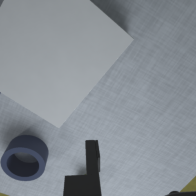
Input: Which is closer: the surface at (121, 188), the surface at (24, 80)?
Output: The surface at (24, 80).
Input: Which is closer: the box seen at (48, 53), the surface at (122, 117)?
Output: The box seen at (48, 53).
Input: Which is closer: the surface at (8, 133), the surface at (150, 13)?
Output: The surface at (150, 13).
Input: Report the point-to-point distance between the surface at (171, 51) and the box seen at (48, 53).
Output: I'd say 0.248 m.
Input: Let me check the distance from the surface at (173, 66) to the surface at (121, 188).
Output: Around 0.370 m, point to point.
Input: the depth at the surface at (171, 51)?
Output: I'd say 0.398 m.
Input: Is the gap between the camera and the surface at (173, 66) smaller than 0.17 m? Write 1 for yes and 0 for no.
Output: 0
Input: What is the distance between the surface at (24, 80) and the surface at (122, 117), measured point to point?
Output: roughly 0.237 m
